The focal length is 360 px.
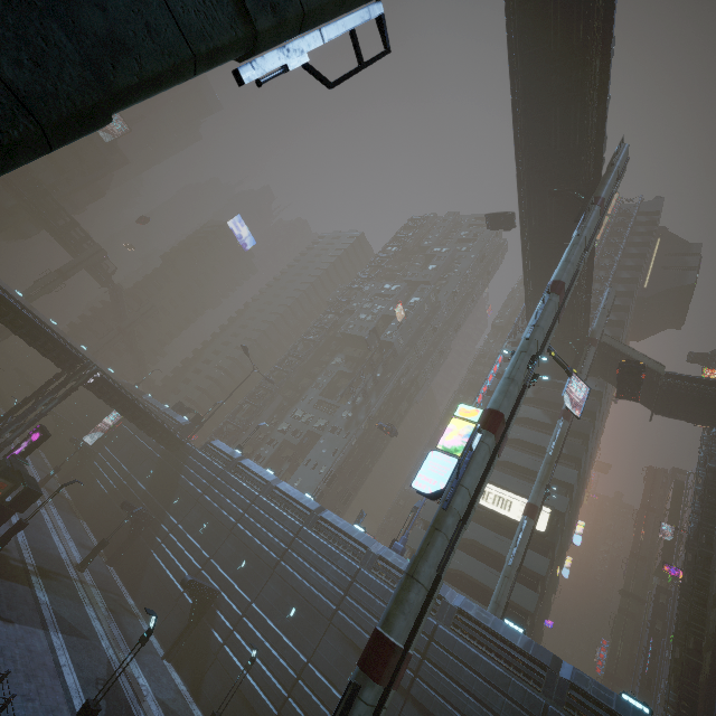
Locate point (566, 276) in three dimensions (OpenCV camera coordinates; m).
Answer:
(11.24, -4.37, 19.28)

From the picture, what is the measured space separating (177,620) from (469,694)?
70.1 ft

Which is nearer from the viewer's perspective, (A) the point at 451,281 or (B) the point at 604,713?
(B) the point at 604,713

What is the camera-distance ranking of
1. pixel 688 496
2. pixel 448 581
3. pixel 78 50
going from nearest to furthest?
pixel 78 50 → pixel 448 581 → pixel 688 496

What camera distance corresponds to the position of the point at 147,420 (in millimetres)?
37812

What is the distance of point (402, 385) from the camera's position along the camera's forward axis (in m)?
62.6

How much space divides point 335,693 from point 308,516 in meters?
11.2

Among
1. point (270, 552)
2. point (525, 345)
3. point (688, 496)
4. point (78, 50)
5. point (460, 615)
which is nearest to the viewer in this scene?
point (78, 50)

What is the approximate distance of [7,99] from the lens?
2834 millimetres

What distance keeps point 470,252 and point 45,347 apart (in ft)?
227

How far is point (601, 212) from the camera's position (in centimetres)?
2305

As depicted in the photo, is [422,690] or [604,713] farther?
[422,690]

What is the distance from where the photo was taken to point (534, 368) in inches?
672

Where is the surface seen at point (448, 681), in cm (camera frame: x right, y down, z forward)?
(484, 1740, 1923)

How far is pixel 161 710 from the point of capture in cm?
2000

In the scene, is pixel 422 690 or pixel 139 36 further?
pixel 422 690

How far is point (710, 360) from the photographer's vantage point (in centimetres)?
4547

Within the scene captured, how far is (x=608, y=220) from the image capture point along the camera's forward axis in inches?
2197

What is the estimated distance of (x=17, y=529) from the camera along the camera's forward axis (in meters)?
21.7

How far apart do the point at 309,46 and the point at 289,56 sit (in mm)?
454

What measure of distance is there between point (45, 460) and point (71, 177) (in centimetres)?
6031

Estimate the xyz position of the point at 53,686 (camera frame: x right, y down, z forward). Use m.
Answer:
(-13.97, 15.05, 16.41)

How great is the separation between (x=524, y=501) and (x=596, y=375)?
17.0 metres
